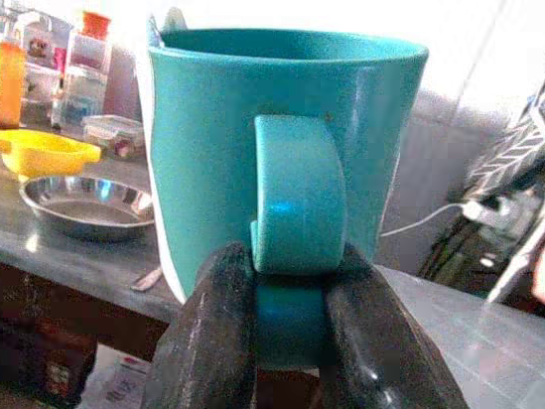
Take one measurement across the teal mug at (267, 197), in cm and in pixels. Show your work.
True size ≈ 6.7 cm
Opposite edges: (154, 191), (385, 204)
Size in the image = √((385 − 154)² + (204 − 191)²) = 231 px
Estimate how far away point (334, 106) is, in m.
0.085
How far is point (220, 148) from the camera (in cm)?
9.2
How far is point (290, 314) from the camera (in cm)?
7.4
